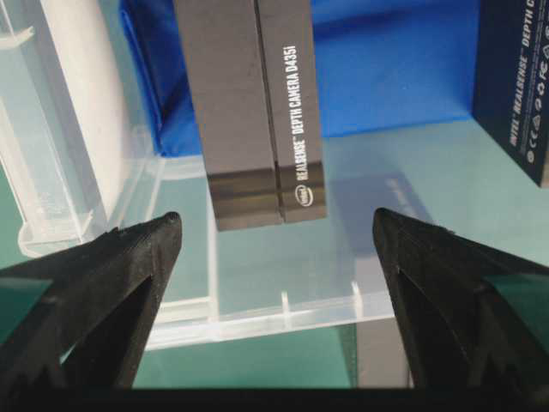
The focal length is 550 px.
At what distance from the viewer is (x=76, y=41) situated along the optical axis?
0.689 ft

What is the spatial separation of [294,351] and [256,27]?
1.027 feet

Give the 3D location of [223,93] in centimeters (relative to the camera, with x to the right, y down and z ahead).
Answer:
(-1.7, -4.5, 22.5)

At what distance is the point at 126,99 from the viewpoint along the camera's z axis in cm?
27.3

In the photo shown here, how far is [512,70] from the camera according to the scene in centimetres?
26.9

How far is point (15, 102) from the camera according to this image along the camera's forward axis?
175 millimetres

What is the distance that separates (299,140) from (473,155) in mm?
142

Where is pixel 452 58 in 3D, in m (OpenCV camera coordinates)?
(0.107, -0.082, 0.312)

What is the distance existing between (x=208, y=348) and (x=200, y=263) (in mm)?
211

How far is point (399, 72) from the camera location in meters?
0.31

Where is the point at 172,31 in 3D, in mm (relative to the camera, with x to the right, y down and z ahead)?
(-50, -92, 293)

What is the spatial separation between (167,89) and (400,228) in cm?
20.3

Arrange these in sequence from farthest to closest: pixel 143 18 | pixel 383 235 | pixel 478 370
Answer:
pixel 143 18 > pixel 383 235 > pixel 478 370

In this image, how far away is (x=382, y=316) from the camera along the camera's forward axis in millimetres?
228

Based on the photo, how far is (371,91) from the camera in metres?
0.32

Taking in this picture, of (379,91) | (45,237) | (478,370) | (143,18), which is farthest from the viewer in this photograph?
(379,91)

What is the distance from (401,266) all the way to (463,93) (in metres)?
0.21

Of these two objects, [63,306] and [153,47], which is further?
[153,47]

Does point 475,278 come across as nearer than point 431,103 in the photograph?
Yes

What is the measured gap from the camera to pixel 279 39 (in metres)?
0.22

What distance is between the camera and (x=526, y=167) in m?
0.27

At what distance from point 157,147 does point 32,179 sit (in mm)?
141
